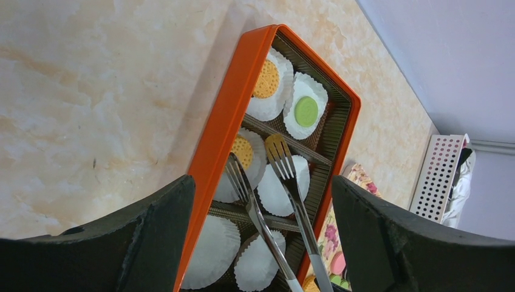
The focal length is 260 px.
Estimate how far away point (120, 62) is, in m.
0.238
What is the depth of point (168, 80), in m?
0.268
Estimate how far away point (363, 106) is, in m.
0.513
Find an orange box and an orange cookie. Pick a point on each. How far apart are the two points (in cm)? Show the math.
Orange box: pixel (215, 150), depth ≈ 26.8 cm
Orange cookie: pixel (267, 85), depth ≈ 33.3 cm
Gap in the image plane ≈ 9.8 cm
Depth gap = 33.3 − 26.8 = 6.5 cm
Distance = √(gap in the image plane² + depth gap²) = √(9.8² + 6.5²) = 11.8 cm
